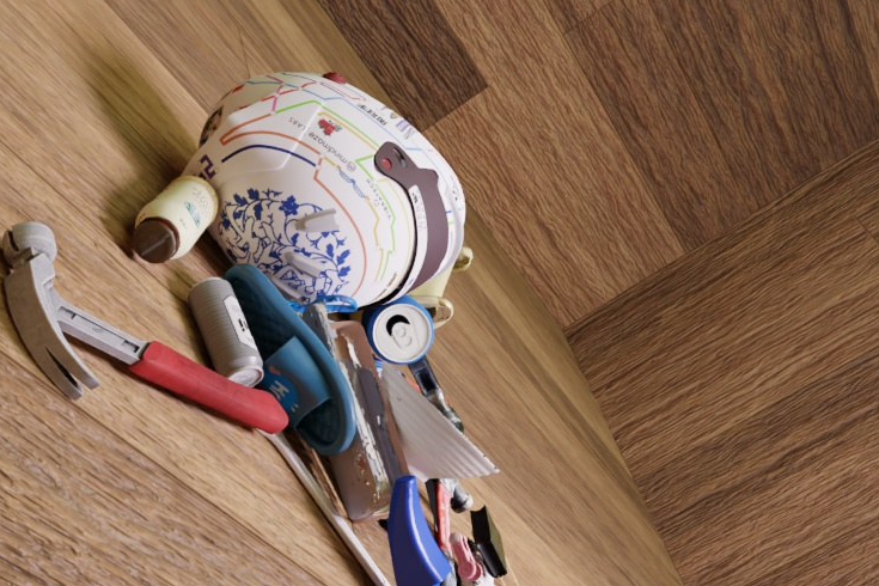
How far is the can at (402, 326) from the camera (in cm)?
134.6
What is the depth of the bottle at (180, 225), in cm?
104.9
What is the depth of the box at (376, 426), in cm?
112.1
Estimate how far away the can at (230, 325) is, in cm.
103.0
